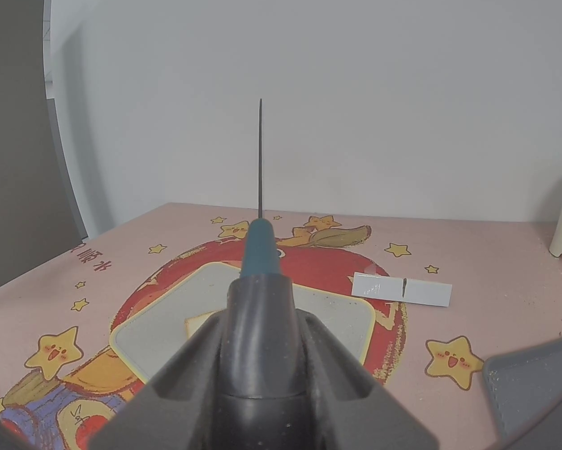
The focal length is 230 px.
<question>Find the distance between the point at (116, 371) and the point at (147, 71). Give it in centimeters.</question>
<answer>74.4 cm.</answer>
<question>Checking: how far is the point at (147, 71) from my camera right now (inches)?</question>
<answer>21.2 in.</answer>
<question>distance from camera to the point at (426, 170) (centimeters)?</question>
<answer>40.7 cm.</answer>
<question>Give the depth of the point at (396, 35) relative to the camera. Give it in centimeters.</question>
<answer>32.0 cm.</answer>
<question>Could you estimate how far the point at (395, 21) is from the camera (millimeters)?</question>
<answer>307 mm.</answer>
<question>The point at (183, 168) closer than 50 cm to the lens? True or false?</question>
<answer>False.</answer>
